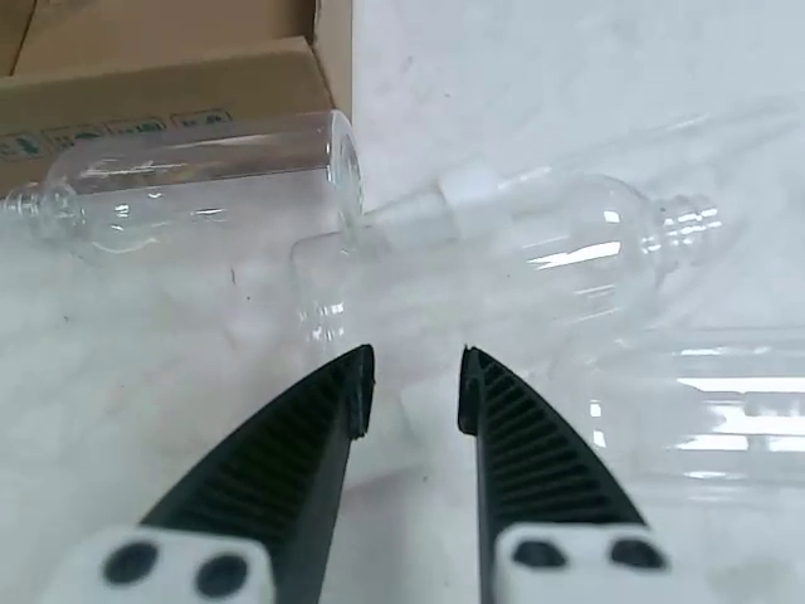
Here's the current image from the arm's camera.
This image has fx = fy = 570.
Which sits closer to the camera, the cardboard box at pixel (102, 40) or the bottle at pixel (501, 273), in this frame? the bottle
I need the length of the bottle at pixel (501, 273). roughly 14.1 cm
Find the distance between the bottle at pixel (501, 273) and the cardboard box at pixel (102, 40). roughly 23.0 cm
